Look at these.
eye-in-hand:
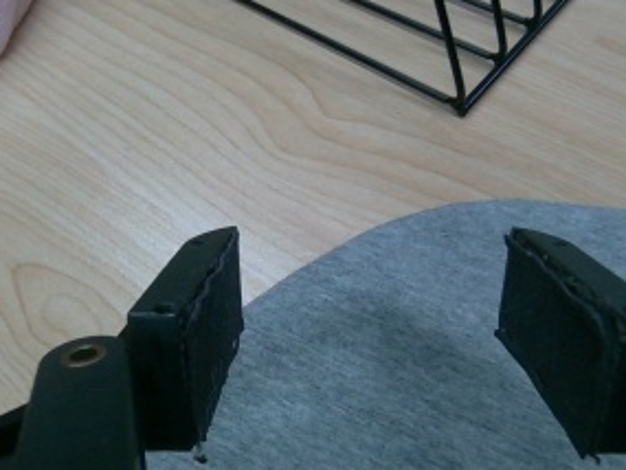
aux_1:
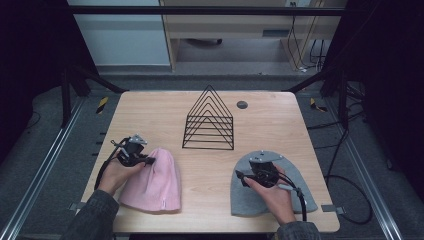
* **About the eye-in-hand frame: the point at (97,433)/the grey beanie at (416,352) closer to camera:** The point at (97,433)
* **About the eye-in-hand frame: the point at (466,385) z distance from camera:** 131 mm
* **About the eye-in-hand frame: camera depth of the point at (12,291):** 164 mm
